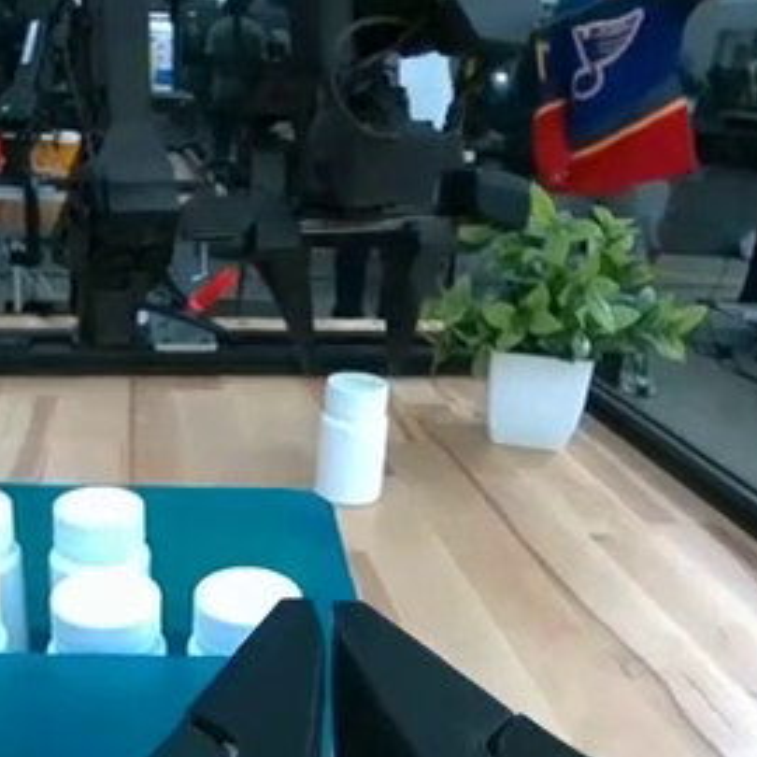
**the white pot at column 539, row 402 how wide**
I'd put it at 64 mm.

